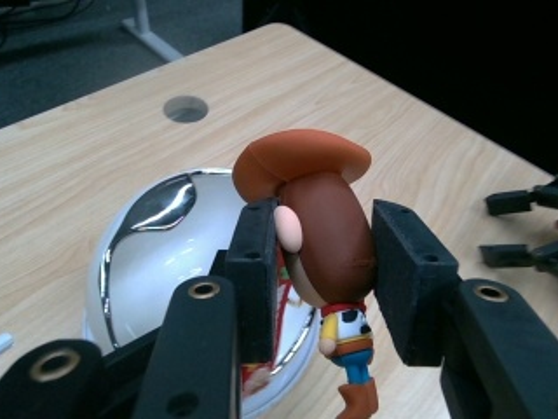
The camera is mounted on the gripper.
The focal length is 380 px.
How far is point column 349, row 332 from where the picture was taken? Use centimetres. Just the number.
8.7

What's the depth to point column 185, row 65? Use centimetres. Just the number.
48.4

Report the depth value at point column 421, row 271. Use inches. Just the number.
2.9

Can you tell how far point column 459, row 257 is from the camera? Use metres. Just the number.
0.349

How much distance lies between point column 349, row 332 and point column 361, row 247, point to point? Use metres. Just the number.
0.021

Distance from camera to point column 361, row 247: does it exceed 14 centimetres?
No.

